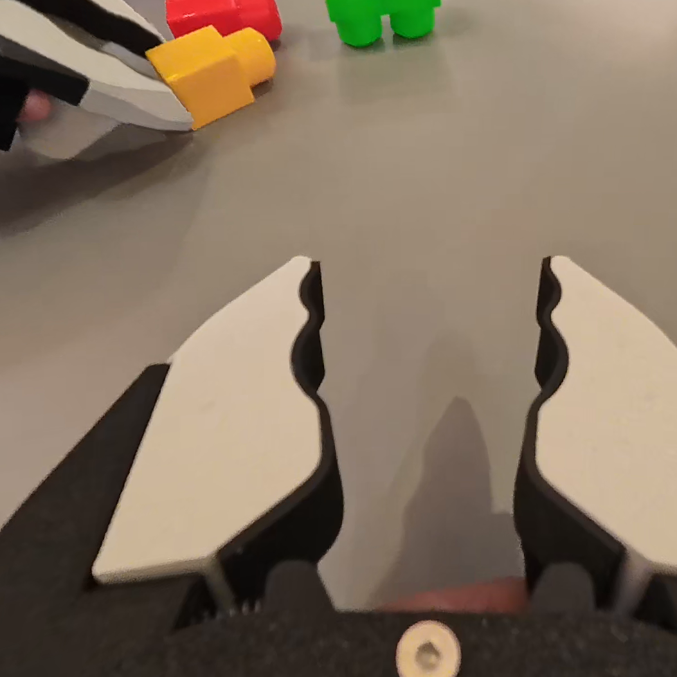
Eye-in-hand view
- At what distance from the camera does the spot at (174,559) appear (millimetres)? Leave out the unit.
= 68
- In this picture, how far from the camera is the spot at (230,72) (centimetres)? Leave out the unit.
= 27.6
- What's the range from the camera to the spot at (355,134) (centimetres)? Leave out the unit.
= 26.9
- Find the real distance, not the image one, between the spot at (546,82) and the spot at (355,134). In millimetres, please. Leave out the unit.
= 110
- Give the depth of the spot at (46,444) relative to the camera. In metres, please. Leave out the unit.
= 0.222
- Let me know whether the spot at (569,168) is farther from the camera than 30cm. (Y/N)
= N.
